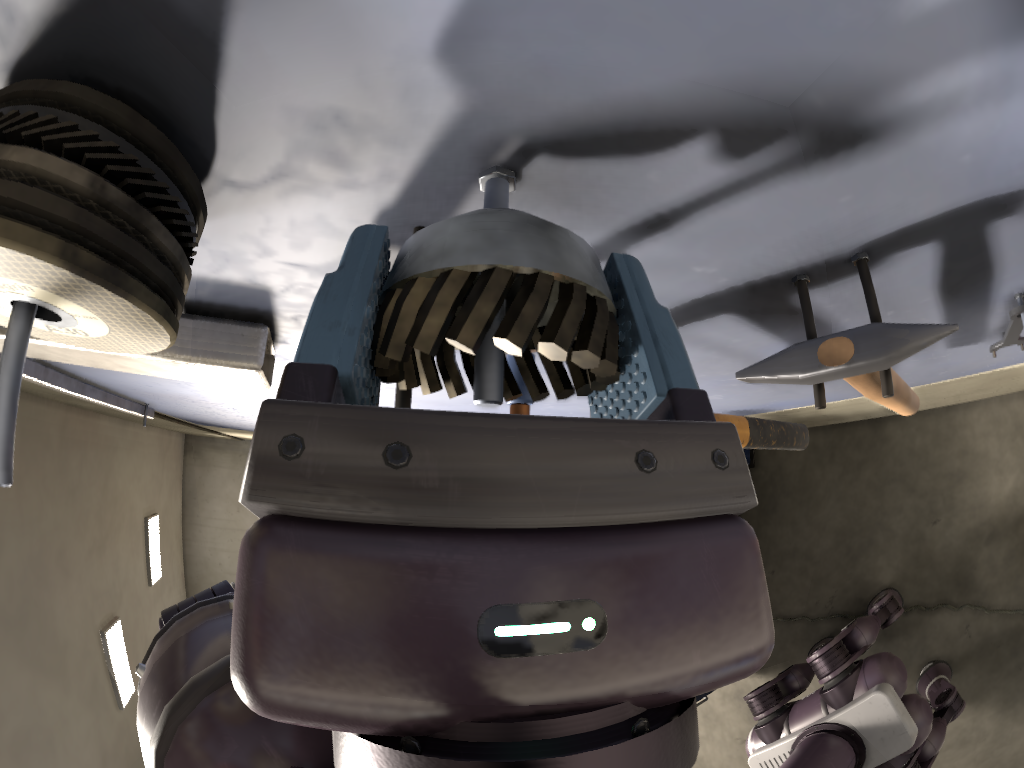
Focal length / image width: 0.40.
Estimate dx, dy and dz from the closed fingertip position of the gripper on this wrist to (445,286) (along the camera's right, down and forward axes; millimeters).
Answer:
(-8, 12, -44)

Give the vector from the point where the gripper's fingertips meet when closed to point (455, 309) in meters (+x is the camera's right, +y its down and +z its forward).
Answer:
(-0.006, 0.016, -0.041)

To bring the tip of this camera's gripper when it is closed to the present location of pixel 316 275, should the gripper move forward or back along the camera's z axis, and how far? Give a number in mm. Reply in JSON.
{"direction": "forward", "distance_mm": 63}

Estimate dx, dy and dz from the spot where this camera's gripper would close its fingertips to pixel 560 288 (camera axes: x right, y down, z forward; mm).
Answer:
(17, 11, -37)

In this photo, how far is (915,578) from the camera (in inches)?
28.18

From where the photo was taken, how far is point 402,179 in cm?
12.3

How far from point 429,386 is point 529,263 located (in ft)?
0.203

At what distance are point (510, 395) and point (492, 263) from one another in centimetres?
6.4

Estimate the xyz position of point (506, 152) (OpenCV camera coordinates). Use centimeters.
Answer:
(-0.2, -7.0, 11.1)

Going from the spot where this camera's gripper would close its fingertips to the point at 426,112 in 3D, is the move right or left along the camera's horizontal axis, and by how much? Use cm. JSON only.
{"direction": "left", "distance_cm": 1.8}

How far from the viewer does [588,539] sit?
0.061m

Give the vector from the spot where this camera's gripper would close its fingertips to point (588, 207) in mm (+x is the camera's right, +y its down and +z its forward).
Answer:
(34, -32, 11)

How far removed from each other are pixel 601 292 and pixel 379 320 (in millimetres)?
54

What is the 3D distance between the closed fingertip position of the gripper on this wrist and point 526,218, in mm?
39

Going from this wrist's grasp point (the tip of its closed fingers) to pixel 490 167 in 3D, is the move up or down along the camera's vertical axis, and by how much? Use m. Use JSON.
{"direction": "up", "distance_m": 0.037}

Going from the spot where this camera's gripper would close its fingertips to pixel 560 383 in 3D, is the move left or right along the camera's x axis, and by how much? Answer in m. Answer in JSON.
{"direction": "right", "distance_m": 0.021}

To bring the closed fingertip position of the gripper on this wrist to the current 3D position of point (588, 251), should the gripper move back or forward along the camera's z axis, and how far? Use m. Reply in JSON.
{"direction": "back", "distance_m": 0.029}

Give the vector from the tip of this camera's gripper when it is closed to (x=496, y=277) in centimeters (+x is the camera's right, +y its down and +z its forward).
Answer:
(0.3, 1.0, -4.4)

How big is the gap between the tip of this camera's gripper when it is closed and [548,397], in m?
0.411

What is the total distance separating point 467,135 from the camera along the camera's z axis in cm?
10.3
